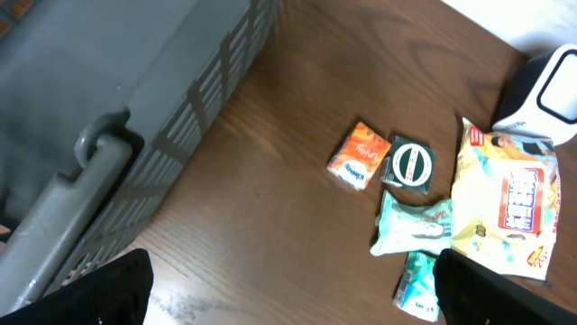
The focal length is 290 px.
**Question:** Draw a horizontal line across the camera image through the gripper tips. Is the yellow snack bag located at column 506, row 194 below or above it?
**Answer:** above

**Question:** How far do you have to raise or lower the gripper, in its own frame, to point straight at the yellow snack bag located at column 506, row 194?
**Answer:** 13.0cm down

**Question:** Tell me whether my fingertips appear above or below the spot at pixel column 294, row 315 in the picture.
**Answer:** above

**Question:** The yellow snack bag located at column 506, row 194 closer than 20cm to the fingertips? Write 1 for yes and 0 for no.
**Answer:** 0

